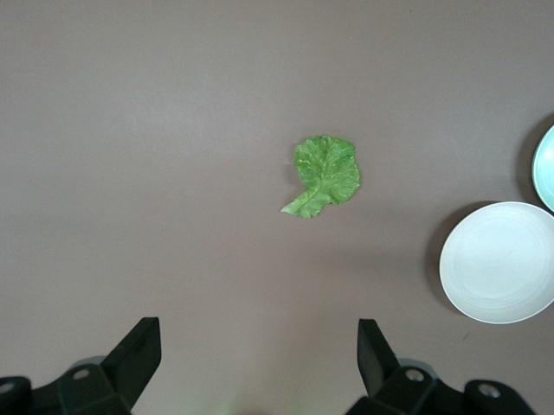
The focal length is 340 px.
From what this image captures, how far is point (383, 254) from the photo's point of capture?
0.625 meters

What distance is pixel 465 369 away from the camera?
64.9cm

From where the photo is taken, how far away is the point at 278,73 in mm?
584

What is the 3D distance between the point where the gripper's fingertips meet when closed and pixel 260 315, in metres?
0.510

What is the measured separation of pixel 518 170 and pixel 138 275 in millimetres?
729

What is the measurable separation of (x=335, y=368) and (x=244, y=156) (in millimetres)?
451

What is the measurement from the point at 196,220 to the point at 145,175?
0.124 meters

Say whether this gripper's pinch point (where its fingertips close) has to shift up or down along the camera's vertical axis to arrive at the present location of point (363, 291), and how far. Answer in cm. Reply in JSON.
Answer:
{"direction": "down", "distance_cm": 9.1}

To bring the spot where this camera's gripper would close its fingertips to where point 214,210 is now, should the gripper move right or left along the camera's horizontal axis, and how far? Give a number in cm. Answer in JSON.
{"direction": "left", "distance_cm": 11.2}

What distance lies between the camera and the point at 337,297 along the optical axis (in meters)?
0.641

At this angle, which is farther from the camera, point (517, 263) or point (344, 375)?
point (344, 375)

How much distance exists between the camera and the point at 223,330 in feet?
2.173

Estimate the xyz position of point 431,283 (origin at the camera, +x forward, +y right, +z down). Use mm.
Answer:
(628, 285, 135)

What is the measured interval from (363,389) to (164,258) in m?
0.470

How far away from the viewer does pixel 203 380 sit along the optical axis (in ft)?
2.234

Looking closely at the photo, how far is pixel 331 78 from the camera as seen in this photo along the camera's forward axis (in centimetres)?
58.1

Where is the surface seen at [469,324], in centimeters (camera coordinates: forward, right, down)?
(63.6, 36.3, 21.7)

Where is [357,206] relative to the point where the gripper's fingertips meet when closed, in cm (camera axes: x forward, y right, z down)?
(44.9, 15.3, -7.1)

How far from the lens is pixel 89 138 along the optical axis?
0.618 metres

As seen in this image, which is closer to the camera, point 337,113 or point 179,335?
point 337,113

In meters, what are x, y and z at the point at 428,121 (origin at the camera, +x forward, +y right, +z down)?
(0.584, 0.260, -0.157)

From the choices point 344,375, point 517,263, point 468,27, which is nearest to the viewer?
point 468,27

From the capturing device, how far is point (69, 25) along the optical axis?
0.591 m

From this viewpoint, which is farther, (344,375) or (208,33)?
(344,375)

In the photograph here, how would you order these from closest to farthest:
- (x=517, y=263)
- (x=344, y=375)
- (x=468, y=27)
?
1. (x=468, y=27)
2. (x=517, y=263)
3. (x=344, y=375)

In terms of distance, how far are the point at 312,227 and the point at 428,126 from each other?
0.894 feet

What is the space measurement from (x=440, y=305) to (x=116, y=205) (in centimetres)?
64.4
